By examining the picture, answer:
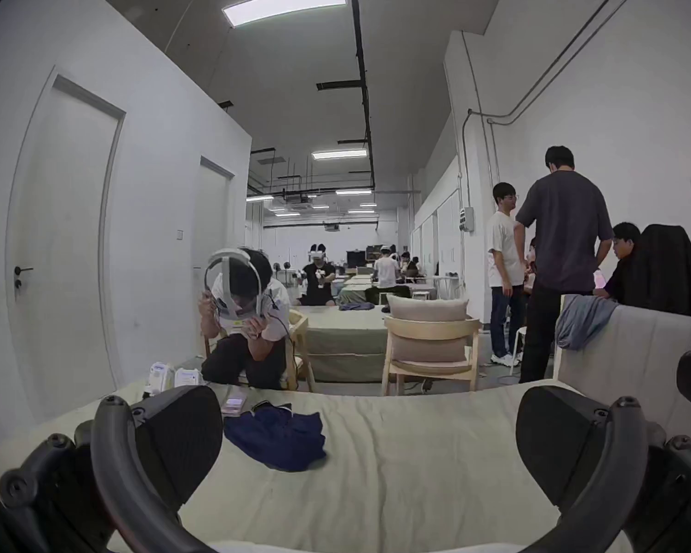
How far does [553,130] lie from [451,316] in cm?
283.3

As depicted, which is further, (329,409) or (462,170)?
(462,170)

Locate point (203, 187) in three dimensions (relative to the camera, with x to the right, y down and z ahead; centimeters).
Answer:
(-174.5, -106.0, 278.9)

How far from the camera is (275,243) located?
8148 mm

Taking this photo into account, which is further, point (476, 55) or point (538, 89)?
point (476, 55)

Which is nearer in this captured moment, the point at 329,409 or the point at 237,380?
the point at 329,409

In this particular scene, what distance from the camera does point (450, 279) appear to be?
4.788 m

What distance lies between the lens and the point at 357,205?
25.955 ft

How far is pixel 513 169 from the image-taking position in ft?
10.337

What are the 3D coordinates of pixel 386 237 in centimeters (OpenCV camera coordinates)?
(126.8, -119.8, 792.2)

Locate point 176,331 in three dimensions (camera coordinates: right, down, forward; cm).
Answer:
(-173.3, 57.2, 230.1)

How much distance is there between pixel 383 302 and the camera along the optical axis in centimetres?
495.8

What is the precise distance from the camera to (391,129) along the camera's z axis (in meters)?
7.129

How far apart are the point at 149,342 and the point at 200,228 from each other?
4.737ft

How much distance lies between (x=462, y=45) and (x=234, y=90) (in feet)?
16.937

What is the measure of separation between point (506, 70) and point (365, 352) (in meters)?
4.558

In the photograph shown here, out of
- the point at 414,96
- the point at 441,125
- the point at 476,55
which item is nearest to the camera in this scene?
the point at 476,55

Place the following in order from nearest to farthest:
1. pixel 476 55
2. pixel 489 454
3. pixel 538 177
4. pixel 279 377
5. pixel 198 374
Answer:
pixel 489 454 < pixel 198 374 < pixel 279 377 < pixel 538 177 < pixel 476 55

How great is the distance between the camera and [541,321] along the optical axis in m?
1.215

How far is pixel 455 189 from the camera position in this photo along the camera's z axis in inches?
174.52

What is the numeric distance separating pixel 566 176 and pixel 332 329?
1933 mm

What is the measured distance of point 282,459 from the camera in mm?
567

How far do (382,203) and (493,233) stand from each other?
6046mm
